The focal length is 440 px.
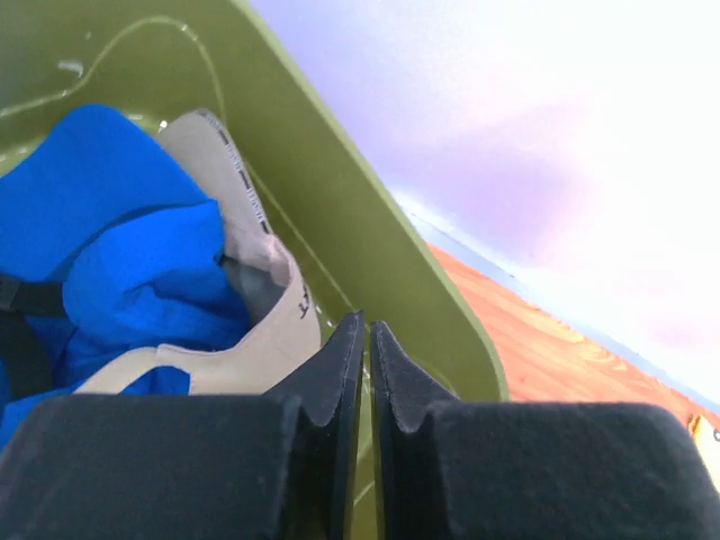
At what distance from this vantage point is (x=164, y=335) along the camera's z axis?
25.1 centimetres

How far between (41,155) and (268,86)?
166 mm

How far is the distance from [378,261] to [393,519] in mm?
246

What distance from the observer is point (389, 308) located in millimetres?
331

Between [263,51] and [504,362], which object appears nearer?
[263,51]

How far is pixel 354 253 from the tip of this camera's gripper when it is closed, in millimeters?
178

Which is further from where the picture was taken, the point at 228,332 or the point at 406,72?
the point at 406,72

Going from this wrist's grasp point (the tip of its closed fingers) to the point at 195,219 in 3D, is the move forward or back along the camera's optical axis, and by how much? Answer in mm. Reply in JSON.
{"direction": "forward", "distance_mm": 105}

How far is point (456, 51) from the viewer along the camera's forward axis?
32.5 cm

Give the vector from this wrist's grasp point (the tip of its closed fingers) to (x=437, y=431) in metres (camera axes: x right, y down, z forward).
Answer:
(0.007, -0.005, -0.113)

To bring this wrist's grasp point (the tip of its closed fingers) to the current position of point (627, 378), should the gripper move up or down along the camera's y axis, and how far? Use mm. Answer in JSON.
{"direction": "down", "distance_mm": 126}

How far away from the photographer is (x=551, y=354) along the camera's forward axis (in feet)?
1.784

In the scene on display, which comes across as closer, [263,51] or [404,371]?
[404,371]

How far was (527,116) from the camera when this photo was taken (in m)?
0.353

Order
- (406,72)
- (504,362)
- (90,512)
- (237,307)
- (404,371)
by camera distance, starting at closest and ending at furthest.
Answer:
(90,512)
(404,371)
(237,307)
(406,72)
(504,362)

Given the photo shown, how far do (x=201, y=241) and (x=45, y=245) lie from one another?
0.116 metres

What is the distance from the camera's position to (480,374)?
288 mm

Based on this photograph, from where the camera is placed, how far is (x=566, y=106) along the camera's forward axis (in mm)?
334

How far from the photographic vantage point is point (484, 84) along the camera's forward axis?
0.341 m

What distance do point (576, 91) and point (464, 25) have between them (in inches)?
3.81

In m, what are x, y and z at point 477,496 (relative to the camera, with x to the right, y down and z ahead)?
(0.008, 0.015, 0.030)

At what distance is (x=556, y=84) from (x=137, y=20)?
0.956 feet

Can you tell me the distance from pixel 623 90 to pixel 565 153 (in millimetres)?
71

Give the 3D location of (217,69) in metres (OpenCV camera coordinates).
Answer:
(-0.106, -0.145, 0.308)

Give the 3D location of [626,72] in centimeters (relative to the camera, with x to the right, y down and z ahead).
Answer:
(17.8, -13.8, 29.8)

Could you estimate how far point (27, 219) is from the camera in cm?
28.8

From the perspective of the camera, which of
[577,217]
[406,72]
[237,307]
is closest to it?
[237,307]
